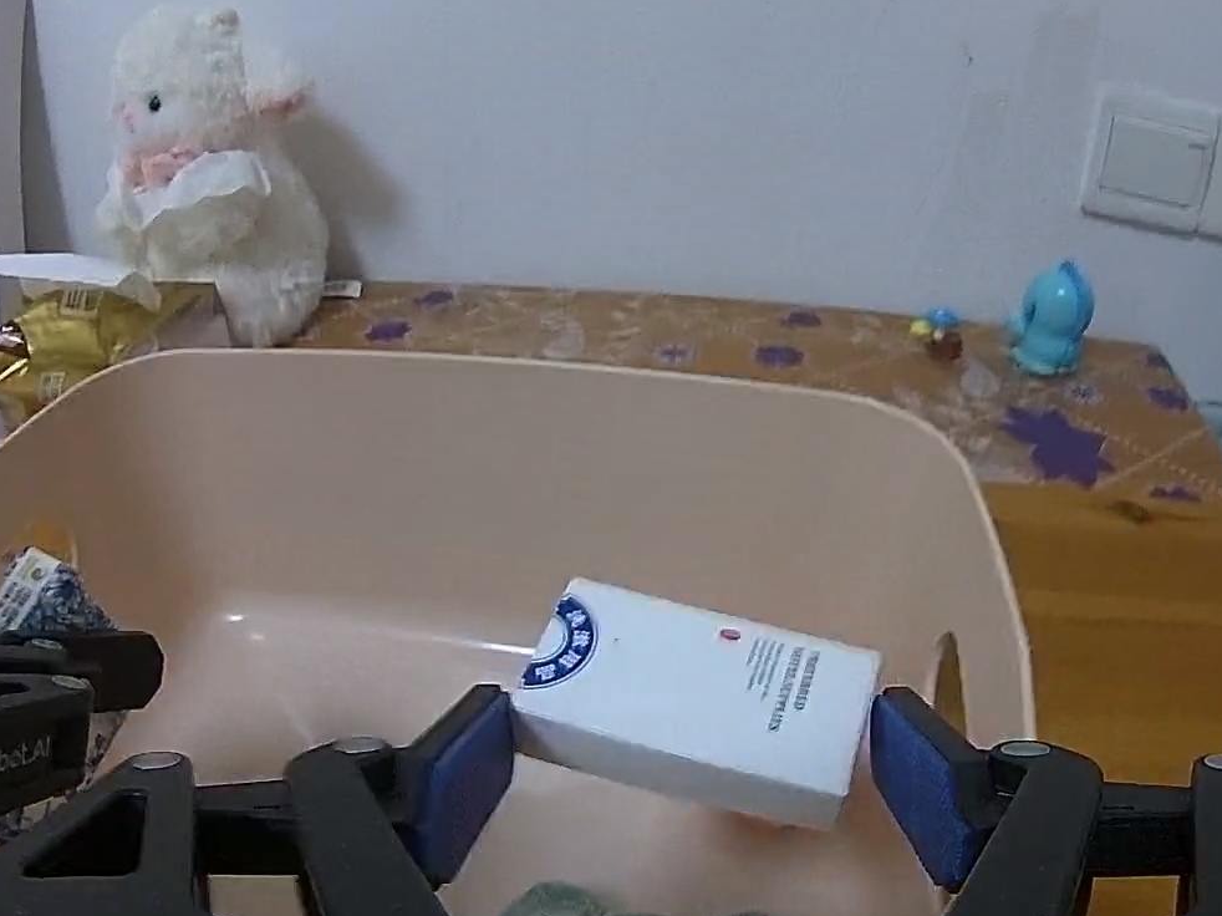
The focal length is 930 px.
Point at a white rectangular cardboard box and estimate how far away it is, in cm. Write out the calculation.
Pixel: (651, 693)
Opposite edges: (530, 662), (859, 745)
Size in pixels = √((859 − 530)² + (745 − 662)²) = 339 px
Real size ≈ 5.3 cm
Depth = focal length × real size / size in pixels = 930 × 5.3 / 339 = 14.5 cm
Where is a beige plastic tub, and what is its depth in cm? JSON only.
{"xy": [340, 542], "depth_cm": 32.7}
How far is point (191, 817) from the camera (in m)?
0.074
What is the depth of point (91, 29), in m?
0.530
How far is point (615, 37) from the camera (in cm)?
53.1
